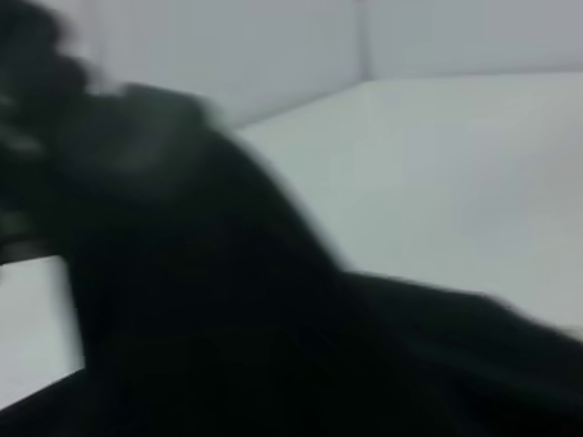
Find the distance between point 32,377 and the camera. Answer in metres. 0.492m
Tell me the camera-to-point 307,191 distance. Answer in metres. 0.778m
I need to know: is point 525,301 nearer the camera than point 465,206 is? yes
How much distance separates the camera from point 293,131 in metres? 1.038m
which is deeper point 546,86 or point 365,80 point 365,80
